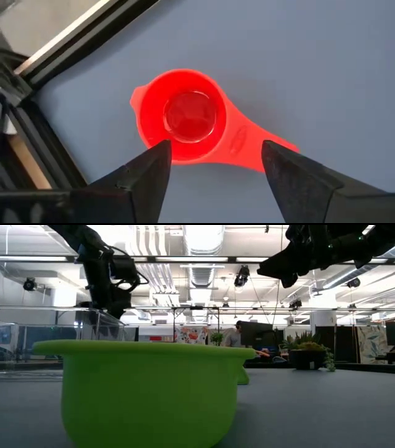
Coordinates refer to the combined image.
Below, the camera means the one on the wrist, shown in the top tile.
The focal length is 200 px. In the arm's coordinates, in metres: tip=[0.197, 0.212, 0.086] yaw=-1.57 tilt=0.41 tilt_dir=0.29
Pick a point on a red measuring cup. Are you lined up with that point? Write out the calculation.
Red measuring cup: at (185, 124)
Spot straight below the gripper: (220, 141)
Offset right in the image ≈ -0.034 m
Offset up in the image ≈ 0.013 m
Image right, in the arm's axes = (cos(yaw), sin(yaw)) = (cos(-1.57), sin(-1.57)) = (0.001, -1.000)
Image up, in the arm's axes = (-sin(yaw), cos(yaw)) = (1.000, 0.001)
Move = offset right · image right + offset up · image up = -0.034 · (0.001, -1.000) + 0.013 · (1.000, 0.001) = (0.013, 0.034) m
Target = tip + move = (0.197, 0.212) + (0.013, 0.034) = (0.210, 0.246) m
Distance to move = √(0.013² + 0.034²) = 0.036 m
Lined up (within 0.02 m)? 0.036 ≥ 0.02, so no
